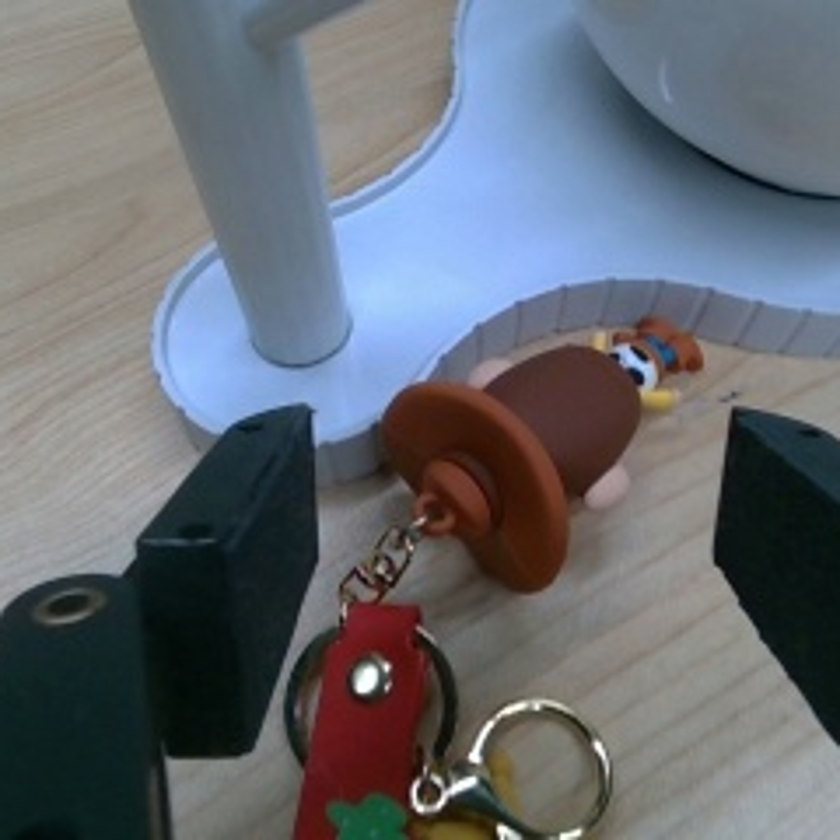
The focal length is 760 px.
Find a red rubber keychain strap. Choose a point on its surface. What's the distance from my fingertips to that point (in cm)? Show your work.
Where the fingertips would meet: at (509, 471), depth ≈ 11.4 cm
Red rubber keychain strap: at (365, 733), depth ≈ 12.1 cm
Forward = object depth - fingertip depth = 12.1 - 11.4 = 0.7 cm
Right of the fingertips ≈ -2.2 cm
Down from the fingertips ≈ 4.2 cm
Straight-line distance = √(forward² + right² + down²) = √(0.7² + (-2.2)² + 4.2²) = 4.8 cm
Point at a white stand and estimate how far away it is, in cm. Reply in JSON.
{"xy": [554, 225], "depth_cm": 16.9}
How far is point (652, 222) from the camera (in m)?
0.170
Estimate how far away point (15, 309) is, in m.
0.170
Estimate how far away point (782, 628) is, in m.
0.085
